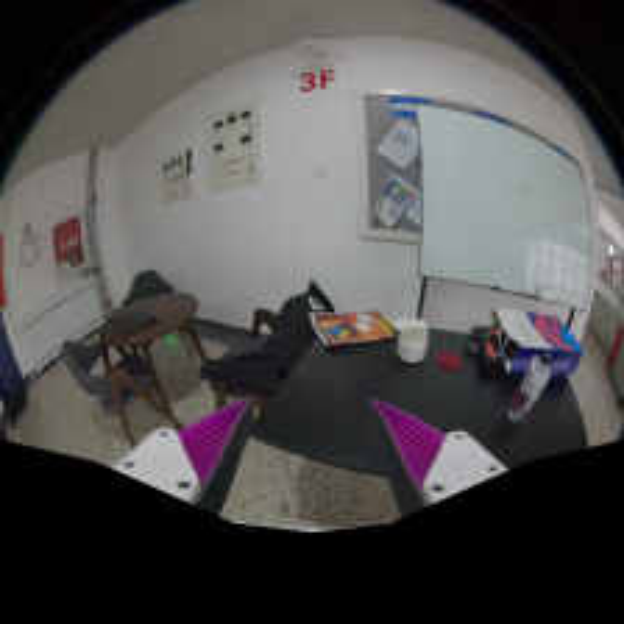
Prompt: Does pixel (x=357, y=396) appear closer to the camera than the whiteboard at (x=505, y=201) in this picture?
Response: yes

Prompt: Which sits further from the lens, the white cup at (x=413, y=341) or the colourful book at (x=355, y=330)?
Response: the colourful book

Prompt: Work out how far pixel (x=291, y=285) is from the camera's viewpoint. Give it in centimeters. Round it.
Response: 185 cm

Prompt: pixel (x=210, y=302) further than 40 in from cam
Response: yes

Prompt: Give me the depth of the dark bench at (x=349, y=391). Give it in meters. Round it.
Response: 0.57 m

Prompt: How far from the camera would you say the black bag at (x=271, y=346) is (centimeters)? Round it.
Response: 94 cm

